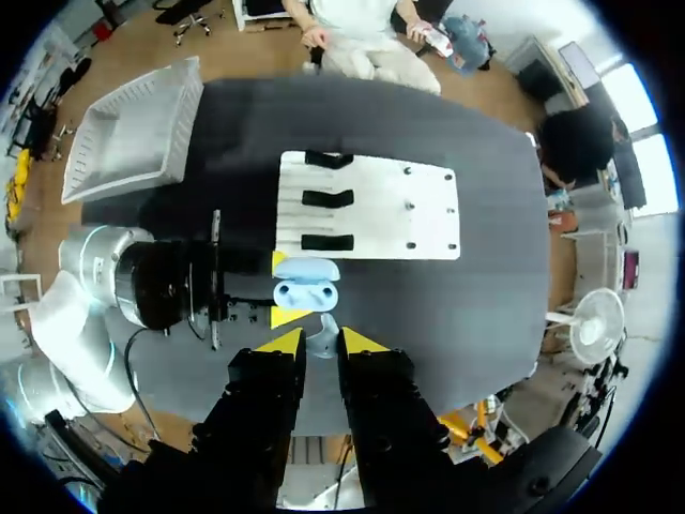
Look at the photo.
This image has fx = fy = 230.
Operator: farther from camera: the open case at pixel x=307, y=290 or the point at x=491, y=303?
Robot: the point at x=491, y=303
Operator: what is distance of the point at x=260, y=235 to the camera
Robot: 32.2 centimeters
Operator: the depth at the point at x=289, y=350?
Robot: 10.2 centimeters
